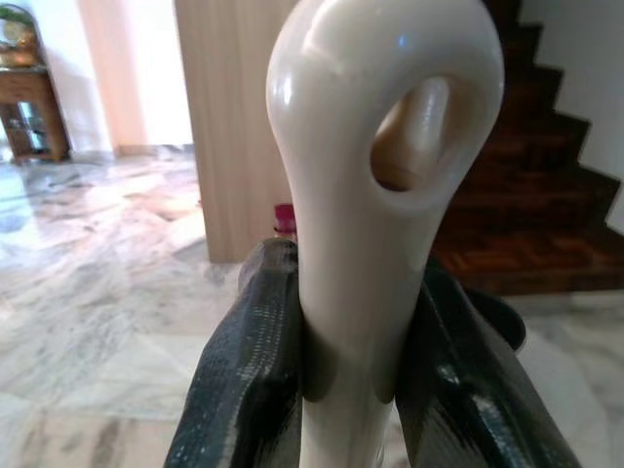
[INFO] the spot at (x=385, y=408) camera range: 8 cm
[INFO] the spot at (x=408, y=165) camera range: 6 cm
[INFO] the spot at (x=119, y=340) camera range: 120 cm
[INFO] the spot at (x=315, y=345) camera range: 7 cm
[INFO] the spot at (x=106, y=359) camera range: 113 cm
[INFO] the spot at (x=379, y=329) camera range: 6 cm
